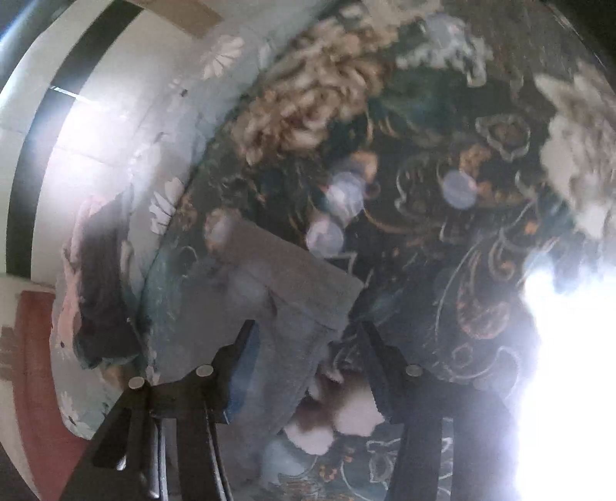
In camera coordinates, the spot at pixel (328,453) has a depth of 16.8 cm.
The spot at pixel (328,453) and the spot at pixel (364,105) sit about 34.8 cm from each other.
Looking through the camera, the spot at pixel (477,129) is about 14.1 cm away.
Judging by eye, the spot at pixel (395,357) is 8.5 cm from the camera.
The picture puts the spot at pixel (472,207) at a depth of 14.1 cm.
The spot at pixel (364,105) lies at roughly 20.3 cm from the camera.
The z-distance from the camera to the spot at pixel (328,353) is 18.8 cm.
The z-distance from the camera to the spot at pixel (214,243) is 29.7 cm.
